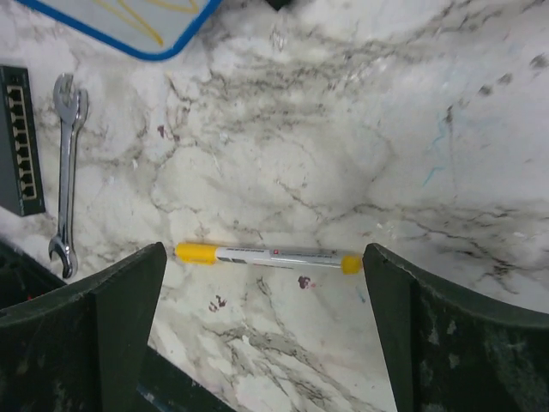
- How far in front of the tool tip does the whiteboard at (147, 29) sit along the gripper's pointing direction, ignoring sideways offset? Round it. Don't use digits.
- Eleven centimetres.
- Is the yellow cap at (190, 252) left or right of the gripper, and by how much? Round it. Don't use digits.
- Six centimetres to the left.
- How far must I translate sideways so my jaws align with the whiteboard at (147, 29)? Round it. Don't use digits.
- Seven centimetres to the left.
